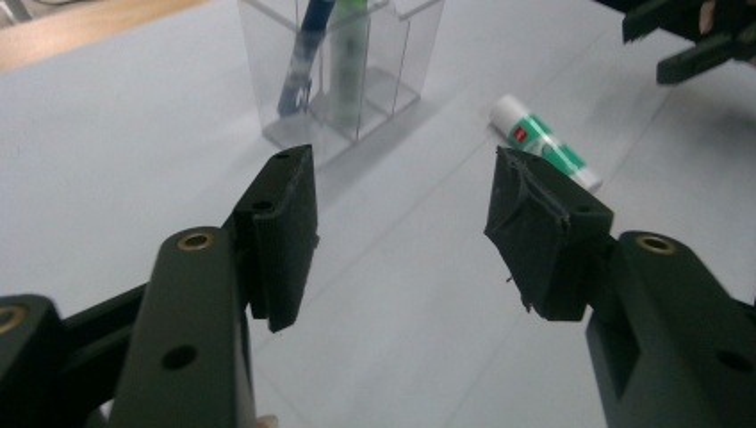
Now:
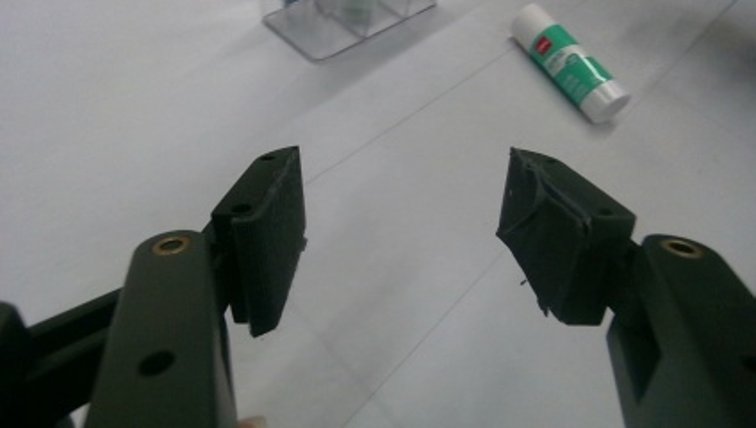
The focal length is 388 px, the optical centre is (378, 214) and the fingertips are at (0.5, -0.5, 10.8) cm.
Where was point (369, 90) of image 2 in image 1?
[364, 193]
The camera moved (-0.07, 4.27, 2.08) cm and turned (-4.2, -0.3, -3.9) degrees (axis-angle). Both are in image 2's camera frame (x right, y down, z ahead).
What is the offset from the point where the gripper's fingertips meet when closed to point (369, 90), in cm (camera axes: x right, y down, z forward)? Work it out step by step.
Match in image 1: (364, 193)
Lens distortion: small
Without the rotation = (364, 193) rotated by (4.2, 0.3, 3.9) degrees = (368, 163)
Disparity in y = 163 - 90 = 73 px
Pixels from centre = 163 - 214 = -51 px
Depth = (focal length · move down - pixels from centre · move ahead) / disparity = (388 · 4.27 - (-51) · 2.08) / 73 = (1656.76 - (-106.08)) / 73 = 1762.84 / 73 = 24.1 cm
Right of the camera = (x - centre x) · depth / focal length = (369 - 378) · 24.1 / 388 = -0.6 cm
Down from the camera = (y - centre y) · depth / focal length = (90 - 214) · 24.1 / 388 = -7.7 cm
From the fingertips = (right, down, depth) - fingertips = (-0.6, -7.7, 24.1) - (0.5, -0.5, 10.8) = (-1.1, -7.2, 13.3) cm
Between the fingers? no
